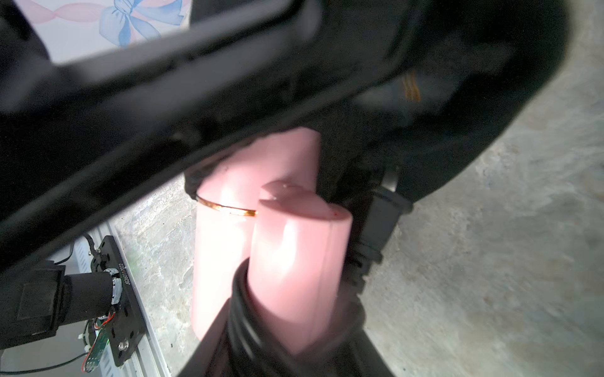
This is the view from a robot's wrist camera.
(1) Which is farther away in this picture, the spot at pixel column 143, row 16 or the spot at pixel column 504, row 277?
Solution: the spot at pixel column 143, row 16
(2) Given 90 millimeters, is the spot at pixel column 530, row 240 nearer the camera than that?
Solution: no
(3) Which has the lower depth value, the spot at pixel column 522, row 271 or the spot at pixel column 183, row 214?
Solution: the spot at pixel column 522, row 271
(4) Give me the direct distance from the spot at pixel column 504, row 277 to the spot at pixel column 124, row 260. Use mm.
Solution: around 490 millimeters
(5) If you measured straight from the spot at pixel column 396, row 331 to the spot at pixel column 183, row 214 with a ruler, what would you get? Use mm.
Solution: around 288 millimeters
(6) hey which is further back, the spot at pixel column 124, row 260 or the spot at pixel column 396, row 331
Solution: the spot at pixel column 124, row 260
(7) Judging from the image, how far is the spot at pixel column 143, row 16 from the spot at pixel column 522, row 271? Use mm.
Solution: around 691 millimeters
